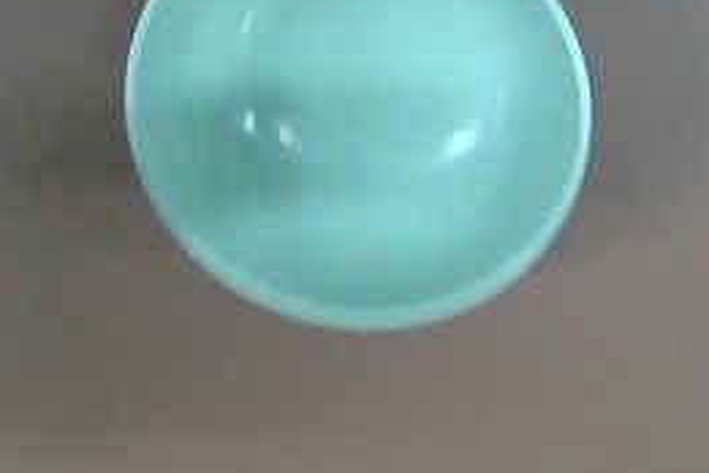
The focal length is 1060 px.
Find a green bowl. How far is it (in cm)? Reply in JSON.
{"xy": [359, 96], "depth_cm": 34.9}
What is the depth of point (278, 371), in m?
0.41
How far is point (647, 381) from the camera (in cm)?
39.9
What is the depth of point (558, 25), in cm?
31.0
